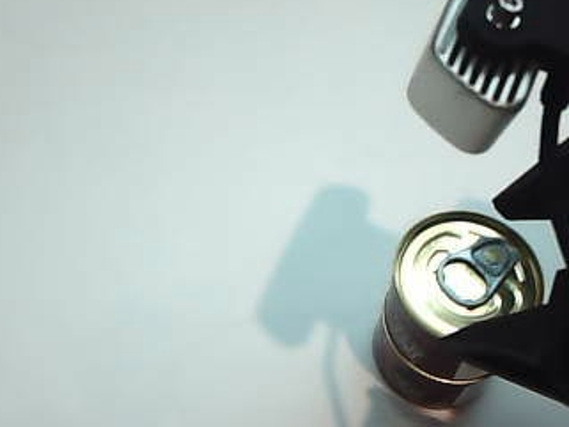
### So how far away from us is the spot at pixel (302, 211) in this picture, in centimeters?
38.6 cm.

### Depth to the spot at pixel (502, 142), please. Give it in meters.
0.410 m.

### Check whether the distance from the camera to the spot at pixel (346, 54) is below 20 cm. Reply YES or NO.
NO.

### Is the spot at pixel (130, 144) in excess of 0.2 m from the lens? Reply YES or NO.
YES.

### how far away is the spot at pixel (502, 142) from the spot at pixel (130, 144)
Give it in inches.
7.5 in.

